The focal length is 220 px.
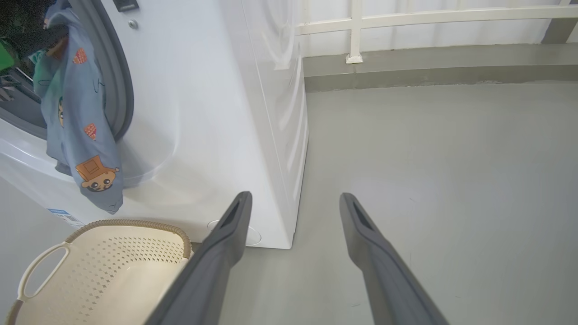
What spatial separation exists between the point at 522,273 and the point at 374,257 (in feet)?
1.718

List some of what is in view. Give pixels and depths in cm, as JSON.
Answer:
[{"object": "white railing", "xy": [357, 27], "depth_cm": 85.7}]

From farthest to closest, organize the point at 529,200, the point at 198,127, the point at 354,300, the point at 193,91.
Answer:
the point at 529,200 → the point at 354,300 → the point at 198,127 → the point at 193,91

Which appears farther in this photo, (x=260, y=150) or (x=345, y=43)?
(x=345, y=43)

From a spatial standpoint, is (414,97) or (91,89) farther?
(414,97)

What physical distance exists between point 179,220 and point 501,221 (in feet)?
2.162

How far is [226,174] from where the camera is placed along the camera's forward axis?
30.6 centimetres

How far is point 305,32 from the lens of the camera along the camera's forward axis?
2.874 ft

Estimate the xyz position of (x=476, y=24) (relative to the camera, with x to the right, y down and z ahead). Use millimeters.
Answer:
(752, -549, 844)

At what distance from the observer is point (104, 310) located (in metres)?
0.449

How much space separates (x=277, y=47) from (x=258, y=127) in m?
0.141

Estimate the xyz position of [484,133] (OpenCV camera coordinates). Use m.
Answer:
(0.575, -0.082, 0.631)

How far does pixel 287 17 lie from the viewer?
1.250 feet

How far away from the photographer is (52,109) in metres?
0.273

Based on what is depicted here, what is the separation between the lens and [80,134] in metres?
0.285

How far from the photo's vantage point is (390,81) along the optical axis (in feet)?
2.858

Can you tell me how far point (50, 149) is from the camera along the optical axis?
0.287 metres

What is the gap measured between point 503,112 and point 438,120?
0.210 metres
